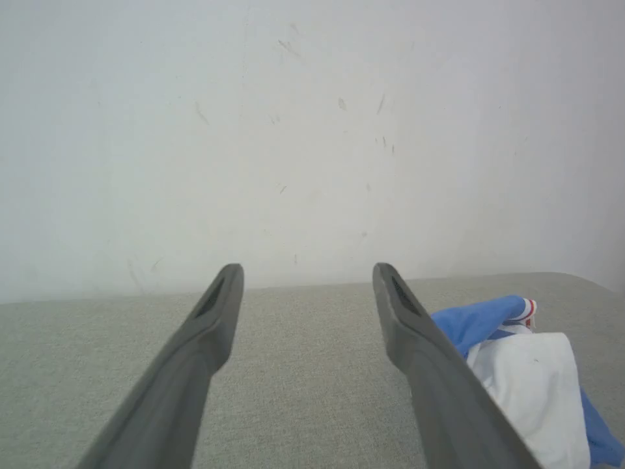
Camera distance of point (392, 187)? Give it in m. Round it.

0.57

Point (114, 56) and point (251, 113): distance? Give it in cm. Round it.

18

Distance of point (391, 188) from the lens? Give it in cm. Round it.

57

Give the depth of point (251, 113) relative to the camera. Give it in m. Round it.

0.46

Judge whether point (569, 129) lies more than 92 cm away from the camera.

No.

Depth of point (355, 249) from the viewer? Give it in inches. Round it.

24

